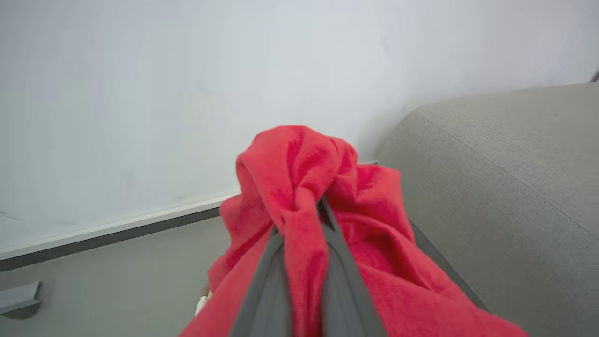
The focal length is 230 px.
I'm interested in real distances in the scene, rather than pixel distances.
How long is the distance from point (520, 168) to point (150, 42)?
669 mm

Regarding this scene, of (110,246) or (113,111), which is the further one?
(110,246)

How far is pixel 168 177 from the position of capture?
0.551 metres

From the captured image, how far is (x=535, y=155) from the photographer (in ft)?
1.263

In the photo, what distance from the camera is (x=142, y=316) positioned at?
0.477 m

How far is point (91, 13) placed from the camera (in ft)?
1.069

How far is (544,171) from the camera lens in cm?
36.3

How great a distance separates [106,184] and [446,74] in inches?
37.64

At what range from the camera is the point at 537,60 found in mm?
798

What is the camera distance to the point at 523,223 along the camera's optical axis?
35.4 cm

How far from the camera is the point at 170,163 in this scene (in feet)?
1.737

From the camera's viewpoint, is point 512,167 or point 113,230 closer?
point 512,167

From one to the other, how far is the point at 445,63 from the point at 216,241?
831 millimetres

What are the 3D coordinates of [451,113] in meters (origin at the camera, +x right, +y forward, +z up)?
(0.338, 0.504, 0.144)

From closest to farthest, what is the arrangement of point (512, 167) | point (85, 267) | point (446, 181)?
1. point (512, 167)
2. point (446, 181)
3. point (85, 267)

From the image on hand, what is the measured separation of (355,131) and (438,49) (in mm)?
309

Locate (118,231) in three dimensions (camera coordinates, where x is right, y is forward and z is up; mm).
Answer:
(-480, 586, -142)

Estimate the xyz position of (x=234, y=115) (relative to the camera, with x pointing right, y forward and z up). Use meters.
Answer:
(-0.150, 0.518, 0.142)

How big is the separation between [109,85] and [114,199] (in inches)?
10.84

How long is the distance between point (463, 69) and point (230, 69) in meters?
0.699

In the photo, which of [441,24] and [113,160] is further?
[441,24]

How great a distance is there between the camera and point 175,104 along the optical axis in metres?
0.455

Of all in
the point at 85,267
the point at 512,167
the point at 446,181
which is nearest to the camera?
the point at 512,167
